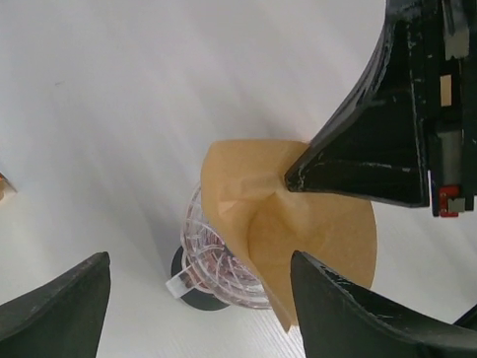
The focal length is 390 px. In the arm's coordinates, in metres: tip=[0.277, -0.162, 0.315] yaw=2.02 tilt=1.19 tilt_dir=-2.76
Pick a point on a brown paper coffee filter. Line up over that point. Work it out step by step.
Brown paper coffee filter: at (263, 221)
Where the gripper would land: (160, 310)
Offset right in the image ≈ 0.056 m
Offset up in the image ≈ 0.044 m
Image right, in the arm's axes = (cos(yaw), sin(yaw)) = (cos(2.02), sin(2.02)) = (-0.434, 0.901)
Image up, in the arm's axes = (-sin(yaw), cos(yaw)) = (-0.901, -0.434)
Move = offset right * image right + offset up * image up = 0.056 * (-0.434, 0.901) + 0.044 * (-0.901, -0.434) = (-0.064, 0.031) m
Goal = tip + move = (0.277, -0.162) + (-0.064, 0.031) = (0.213, -0.131) m
Distance to move = sqrt((-0.064)^2 + 0.031^2) = 0.071 m
Lined up already (within 0.02 m)? 0.071 >= 0.02, so no
